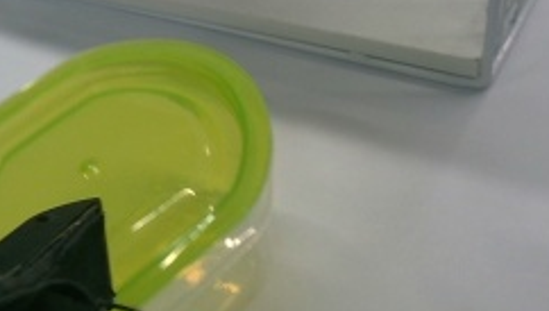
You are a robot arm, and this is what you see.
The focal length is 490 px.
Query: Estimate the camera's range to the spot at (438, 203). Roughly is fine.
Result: Depth: 177 millimetres.
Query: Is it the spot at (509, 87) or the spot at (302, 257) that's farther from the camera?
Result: The spot at (509, 87), I'd say.
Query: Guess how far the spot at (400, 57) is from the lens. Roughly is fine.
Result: 218 millimetres or so.
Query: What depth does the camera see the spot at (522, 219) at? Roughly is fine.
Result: About 165 millimetres from the camera.
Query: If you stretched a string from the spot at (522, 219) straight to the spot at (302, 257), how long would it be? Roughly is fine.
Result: Roughly 78 millimetres in a straight line.
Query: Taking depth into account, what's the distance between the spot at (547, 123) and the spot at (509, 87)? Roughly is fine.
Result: Approximately 24 millimetres.
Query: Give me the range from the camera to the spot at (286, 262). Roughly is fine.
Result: Somewhere near 177 millimetres.
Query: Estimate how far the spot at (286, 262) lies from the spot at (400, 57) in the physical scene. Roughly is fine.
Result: Close to 104 millimetres.
